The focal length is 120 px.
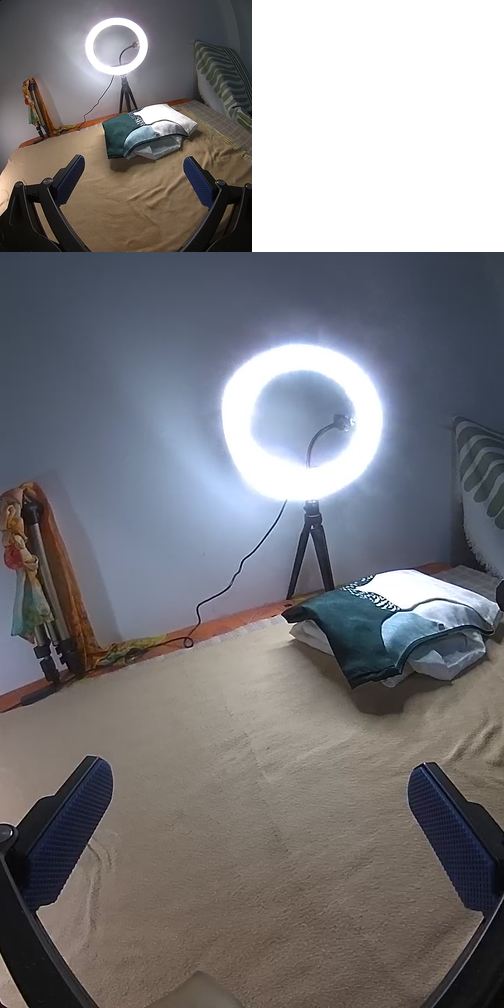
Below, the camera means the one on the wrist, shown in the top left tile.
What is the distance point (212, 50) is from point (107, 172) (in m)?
0.862

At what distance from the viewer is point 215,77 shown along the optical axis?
1.623 feet

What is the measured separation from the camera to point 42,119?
0.525 metres

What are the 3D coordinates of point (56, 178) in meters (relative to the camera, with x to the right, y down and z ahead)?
(-0.052, 0.038, 0.071)

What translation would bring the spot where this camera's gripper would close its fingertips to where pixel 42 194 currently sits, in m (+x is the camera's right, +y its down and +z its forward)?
(-0.061, 0.009, -0.078)

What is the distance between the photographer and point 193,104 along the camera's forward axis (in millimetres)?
610

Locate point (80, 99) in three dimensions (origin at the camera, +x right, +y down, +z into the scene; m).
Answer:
(-0.240, -0.138, 0.580)

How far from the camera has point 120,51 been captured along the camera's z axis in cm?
47.0

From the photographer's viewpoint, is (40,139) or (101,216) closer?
(101,216)

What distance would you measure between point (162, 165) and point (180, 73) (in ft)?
1.904

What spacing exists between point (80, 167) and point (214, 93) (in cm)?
73.2

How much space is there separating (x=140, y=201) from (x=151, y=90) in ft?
1.866

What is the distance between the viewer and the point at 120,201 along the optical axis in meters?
0.245

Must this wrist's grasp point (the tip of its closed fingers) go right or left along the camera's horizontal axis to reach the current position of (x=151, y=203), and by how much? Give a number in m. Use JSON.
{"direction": "right", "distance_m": 0.046}

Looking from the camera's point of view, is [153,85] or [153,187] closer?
[153,187]

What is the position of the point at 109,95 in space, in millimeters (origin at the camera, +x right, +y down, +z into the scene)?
(-86, -157, 609)

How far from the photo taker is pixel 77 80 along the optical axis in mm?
532

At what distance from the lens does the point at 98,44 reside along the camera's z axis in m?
0.438

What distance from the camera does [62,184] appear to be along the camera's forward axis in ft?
0.225

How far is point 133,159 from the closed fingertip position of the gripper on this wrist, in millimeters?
231

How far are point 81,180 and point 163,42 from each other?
0.726 meters

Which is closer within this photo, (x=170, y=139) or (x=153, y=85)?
(x=170, y=139)

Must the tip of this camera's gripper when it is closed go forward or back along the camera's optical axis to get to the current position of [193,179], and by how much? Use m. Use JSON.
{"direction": "back", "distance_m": 0.048}

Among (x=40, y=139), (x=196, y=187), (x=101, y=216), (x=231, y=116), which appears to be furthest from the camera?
(x=40, y=139)

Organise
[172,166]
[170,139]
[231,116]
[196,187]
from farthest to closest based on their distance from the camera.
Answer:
[231,116] > [170,139] > [172,166] > [196,187]

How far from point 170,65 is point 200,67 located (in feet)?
0.649

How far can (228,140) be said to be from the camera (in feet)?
1.019
